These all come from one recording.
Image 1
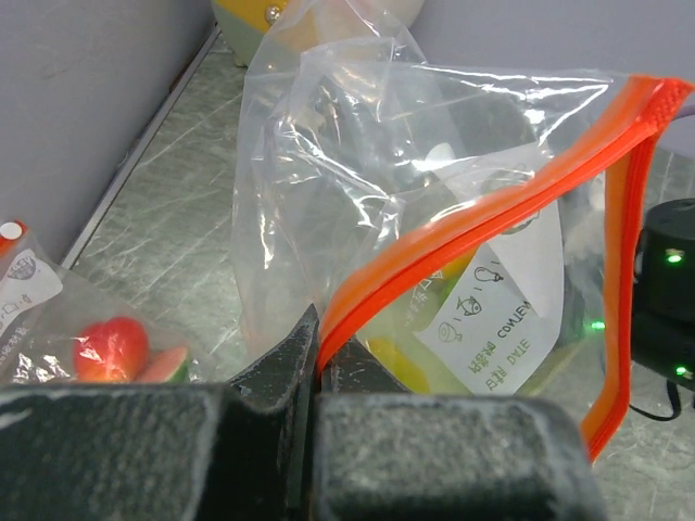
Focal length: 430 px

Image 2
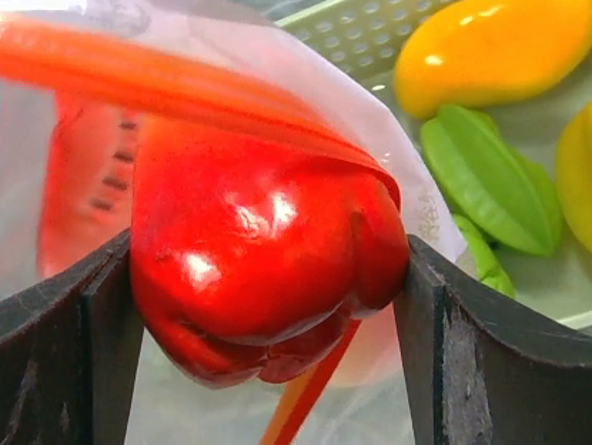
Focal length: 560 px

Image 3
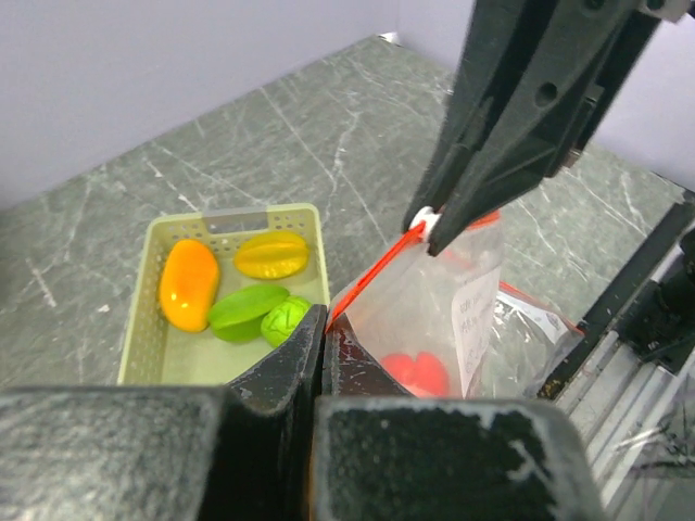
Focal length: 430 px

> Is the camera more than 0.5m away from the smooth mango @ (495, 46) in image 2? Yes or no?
no
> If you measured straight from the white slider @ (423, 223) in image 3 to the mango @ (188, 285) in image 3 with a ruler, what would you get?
0.381m
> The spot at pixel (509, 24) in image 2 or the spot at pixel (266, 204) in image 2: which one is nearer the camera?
the spot at pixel (266, 204) in image 2
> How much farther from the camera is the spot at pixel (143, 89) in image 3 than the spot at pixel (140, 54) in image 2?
0.580m
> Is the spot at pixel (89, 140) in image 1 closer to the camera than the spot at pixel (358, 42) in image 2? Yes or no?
no
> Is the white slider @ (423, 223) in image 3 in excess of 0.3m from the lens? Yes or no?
no
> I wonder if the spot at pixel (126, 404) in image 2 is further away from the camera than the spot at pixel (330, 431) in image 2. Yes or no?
no
